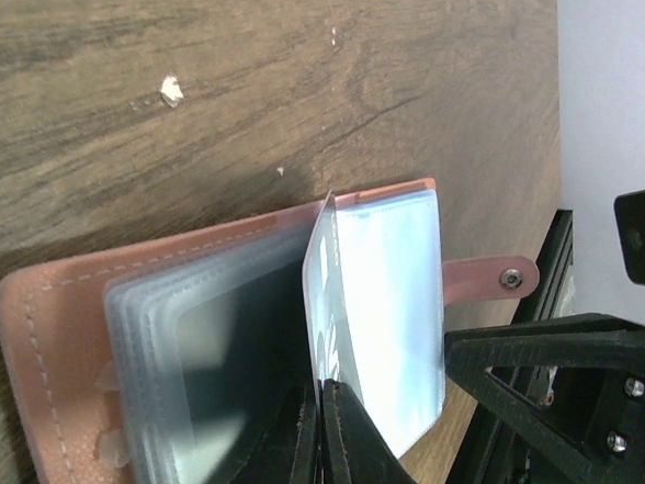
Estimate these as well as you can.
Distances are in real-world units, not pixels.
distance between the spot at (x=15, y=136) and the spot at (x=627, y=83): 21.0 inches
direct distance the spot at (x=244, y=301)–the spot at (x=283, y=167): 1.6 inches
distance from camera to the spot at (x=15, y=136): 2.6 inches
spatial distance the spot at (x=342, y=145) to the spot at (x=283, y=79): 1.2 inches
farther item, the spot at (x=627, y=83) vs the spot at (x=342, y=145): the spot at (x=627, y=83)
